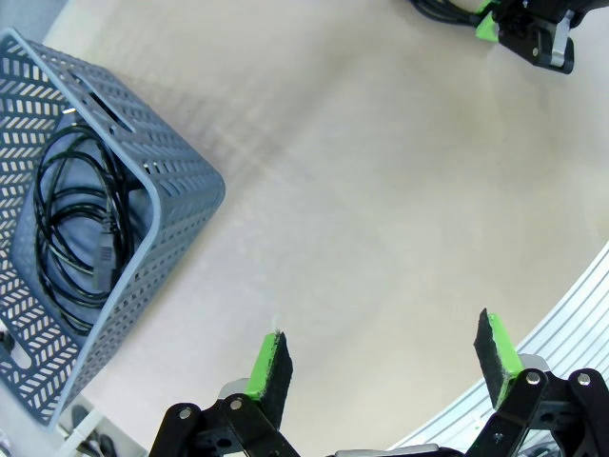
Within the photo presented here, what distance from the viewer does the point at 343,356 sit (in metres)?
0.307

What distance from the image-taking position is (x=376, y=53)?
0.811ft

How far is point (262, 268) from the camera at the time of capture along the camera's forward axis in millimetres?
297

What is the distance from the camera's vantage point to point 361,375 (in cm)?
31.0

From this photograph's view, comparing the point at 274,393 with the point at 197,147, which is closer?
the point at 274,393

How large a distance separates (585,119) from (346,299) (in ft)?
0.928

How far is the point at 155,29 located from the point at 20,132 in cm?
16.7

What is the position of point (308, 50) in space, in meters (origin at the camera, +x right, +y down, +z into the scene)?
(0.002, -0.148, 0.253)

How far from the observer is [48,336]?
31.6cm

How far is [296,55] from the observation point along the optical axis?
255mm

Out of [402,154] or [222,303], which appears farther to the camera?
[222,303]

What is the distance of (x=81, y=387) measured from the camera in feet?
0.845

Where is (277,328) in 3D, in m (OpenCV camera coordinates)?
(-0.026, 0.087, 0.308)

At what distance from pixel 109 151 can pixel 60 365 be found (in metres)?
0.255

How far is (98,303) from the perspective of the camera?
12.40 inches

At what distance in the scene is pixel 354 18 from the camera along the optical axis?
24.2 centimetres

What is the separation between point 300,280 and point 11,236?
37.0cm

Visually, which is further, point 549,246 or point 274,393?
point 549,246

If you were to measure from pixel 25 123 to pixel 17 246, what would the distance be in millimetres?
178

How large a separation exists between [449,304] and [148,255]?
0.244 m

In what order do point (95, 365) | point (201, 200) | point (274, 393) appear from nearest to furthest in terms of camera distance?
point (274, 393) < point (201, 200) < point (95, 365)

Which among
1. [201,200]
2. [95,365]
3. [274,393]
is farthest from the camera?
[95,365]

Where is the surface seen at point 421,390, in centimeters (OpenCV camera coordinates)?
(11.4, 15.6, 30.7)
